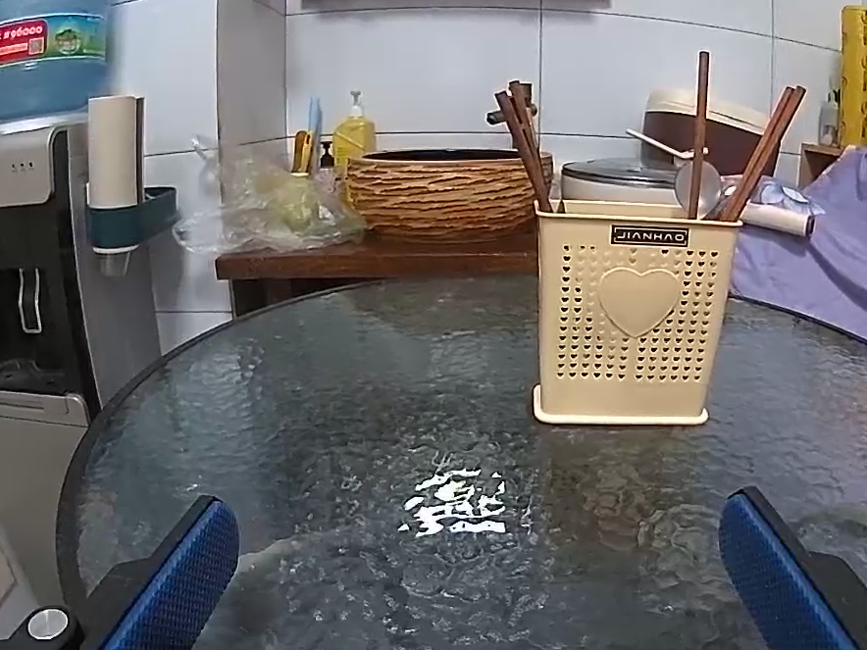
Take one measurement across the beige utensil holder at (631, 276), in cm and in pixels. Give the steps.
Physical size ≈ 13.2 cm
Opposite edges: (539, 311), (723, 315)
Size in the image = √((723 − 539)² + (315 − 311)²) = 184 px
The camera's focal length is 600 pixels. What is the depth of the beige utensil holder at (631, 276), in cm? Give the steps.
Distance = focal length × physical size ÷ size in the image = 600 × 13.2 ÷ 184 = 43.0 cm
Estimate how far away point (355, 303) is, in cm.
72.0
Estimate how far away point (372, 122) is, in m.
1.308
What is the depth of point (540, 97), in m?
1.316
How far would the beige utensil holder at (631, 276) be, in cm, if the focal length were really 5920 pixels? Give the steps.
Distance = focal length × physical size ÷ size in the image = 5920 × 13.2 ÷ 184 = 424.7 cm
